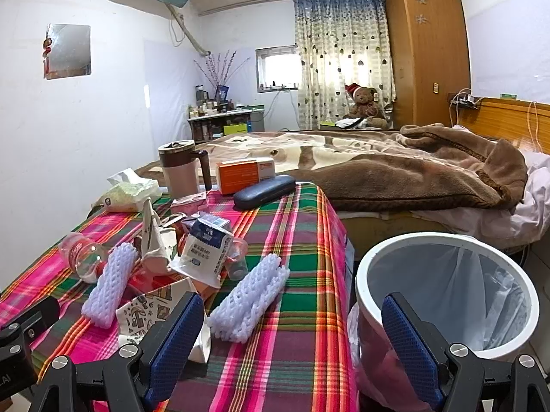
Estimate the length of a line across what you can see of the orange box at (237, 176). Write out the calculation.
True size: about 13.1 cm
Edge pixels: (216, 179), (274, 171)
Apparent size = sqrt((274 - 216)^2 + (179 - 171)^2) = 59 px
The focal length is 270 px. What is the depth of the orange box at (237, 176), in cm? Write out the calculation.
Distance = focal length * true size / apparent size = 270 * 13.1 / 59 = 59.9 cm
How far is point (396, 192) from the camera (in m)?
0.729
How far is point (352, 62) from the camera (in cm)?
237.5
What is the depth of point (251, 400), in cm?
16.7
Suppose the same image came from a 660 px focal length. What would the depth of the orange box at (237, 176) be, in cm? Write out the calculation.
Distance = focal length * true size / apparent size = 660 * 13.1 / 59 = 146.5 cm
